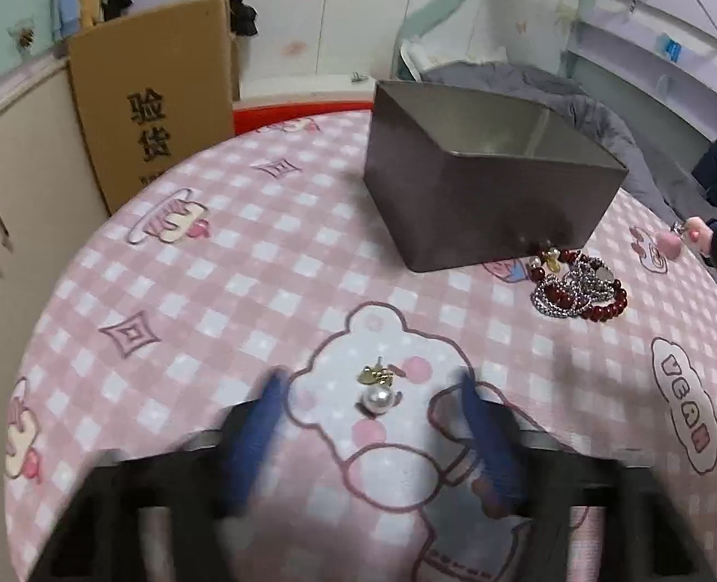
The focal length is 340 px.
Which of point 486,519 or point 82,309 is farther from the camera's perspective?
point 82,309

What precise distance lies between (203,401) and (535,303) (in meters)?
0.163

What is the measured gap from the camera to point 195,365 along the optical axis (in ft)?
0.411

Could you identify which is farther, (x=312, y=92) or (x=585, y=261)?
(x=312, y=92)

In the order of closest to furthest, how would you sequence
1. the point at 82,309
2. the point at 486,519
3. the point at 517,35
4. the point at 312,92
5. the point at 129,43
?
the point at 486,519
the point at 82,309
the point at 129,43
the point at 312,92
the point at 517,35

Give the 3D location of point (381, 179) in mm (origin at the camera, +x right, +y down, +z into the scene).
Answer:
(13, -63, 185)

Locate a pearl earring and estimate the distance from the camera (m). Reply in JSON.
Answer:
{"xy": [377, 399], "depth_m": 0.126}

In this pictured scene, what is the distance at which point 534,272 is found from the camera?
175 mm

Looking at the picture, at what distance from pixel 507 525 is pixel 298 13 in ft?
5.555

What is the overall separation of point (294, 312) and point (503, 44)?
2.046 meters

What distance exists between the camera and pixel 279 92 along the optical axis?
1188 mm

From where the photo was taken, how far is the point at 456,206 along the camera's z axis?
0.460ft

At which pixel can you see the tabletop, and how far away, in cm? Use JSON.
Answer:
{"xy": [202, 291], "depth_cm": 14.9}

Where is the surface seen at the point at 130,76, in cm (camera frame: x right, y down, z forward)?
(-59.1, -54.3, 59.8)

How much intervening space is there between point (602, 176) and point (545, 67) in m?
2.184

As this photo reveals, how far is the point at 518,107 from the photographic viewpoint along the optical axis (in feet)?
0.667

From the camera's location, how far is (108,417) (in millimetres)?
104

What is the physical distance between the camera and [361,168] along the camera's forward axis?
0.228 meters

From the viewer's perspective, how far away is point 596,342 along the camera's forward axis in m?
0.151
